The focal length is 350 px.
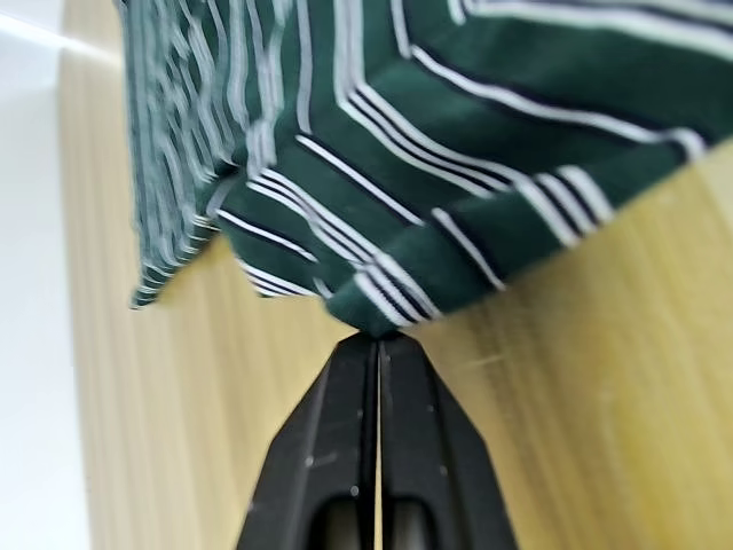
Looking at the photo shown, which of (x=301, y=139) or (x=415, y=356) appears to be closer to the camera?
(x=415, y=356)

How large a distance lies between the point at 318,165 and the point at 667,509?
0.134 metres

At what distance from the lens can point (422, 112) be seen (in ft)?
0.313

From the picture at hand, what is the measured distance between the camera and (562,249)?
0.084 meters

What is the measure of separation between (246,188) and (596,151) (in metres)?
0.124

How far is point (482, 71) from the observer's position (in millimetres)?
81

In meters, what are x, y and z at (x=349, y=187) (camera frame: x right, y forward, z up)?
(-0.007, 0.112, 0.036)

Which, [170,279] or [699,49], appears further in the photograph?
[170,279]

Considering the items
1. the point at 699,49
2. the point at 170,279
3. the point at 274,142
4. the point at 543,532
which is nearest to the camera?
the point at 699,49

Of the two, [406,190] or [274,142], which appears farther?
[274,142]

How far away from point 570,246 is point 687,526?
6.9 centimetres

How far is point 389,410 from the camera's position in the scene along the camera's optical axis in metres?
0.063

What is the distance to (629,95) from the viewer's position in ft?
0.244

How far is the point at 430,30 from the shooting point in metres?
0.097

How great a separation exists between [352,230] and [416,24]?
0.063m

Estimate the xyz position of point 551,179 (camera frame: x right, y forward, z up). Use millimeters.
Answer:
(40, 77, 26)

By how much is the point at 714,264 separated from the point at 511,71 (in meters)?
0.060

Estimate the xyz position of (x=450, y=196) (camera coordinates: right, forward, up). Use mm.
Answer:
(21, 95, 28)

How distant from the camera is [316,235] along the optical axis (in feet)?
0.406

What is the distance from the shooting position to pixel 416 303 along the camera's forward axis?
3.52 inches

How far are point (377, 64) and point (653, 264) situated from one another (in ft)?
0.328

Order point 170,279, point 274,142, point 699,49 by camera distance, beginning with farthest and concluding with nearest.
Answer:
point 170,279 > point 274,142 > point 699,49

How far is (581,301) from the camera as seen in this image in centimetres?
8.9
